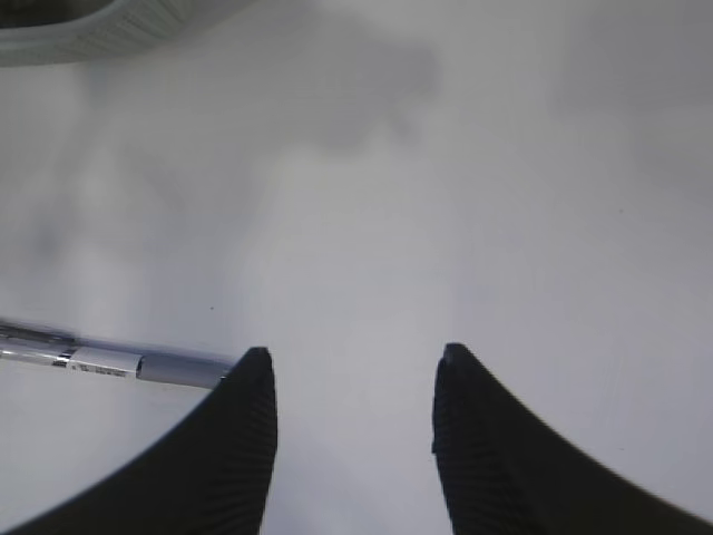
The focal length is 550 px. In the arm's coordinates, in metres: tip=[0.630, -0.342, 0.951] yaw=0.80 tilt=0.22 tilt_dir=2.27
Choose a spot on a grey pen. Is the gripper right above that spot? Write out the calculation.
Grey pen: pixel (23, 344)
Spot straight below the gripper: (340, 231)
Offset right in the picture ≈ -0.153 m
Offset up in the picture ≈ -0.052 m
Picture right, in the arm's axes = (cos(yaw), sin(yaw)) = (cos(0.80), sin(0.80)) = (0.697, 0.717)
Picture up, in the arm's axes = (-sin(yaw), cos(yaw)) = (-0.717, 0.697)
Move = offset right × picture right + offset up × picture up = -0.153 × (0.697, 0.717) + (-0.052) × (-0.717, 0.697) = (-0.069, -0.146) m
New position = tip + move = (0.630, -0.342) + (-0.069, -0.146) = (0.561, -0.488) m
Distance to move = √((-0.069)² + (-0.146)²) = 0.161 m
Lined up (within 0.02 m)? 0.161 ≥ 0.02, so no
